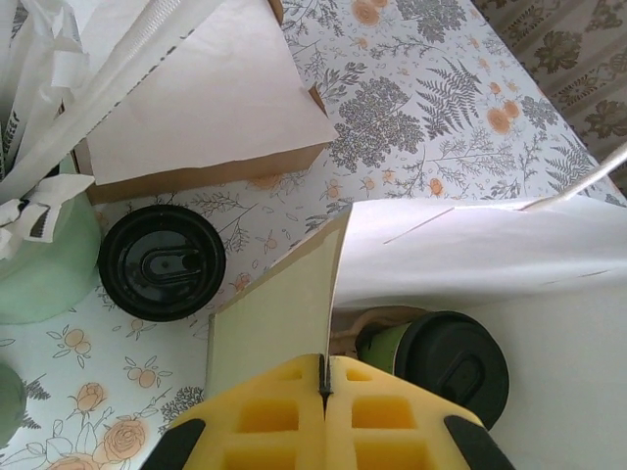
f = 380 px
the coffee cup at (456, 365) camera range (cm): 25.4
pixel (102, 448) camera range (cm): 27.0
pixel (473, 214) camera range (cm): 12.4
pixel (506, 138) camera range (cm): 53.8
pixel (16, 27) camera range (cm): 14.1
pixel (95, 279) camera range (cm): 28.7
